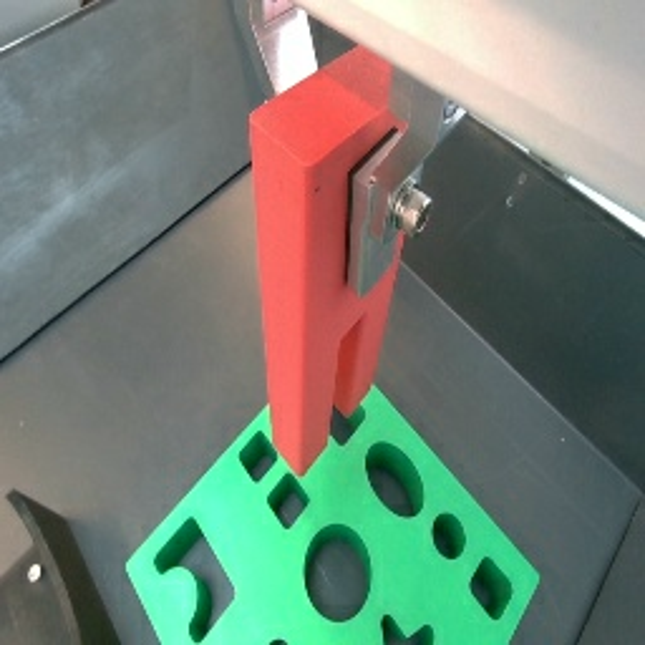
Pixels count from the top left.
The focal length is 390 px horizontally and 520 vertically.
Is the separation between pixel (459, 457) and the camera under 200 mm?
No
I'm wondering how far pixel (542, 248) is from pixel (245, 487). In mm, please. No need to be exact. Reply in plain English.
Approximately 317 mm.
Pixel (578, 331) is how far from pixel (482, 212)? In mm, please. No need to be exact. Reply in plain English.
They're about 123 mm apart.
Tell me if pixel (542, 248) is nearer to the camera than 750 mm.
Yes
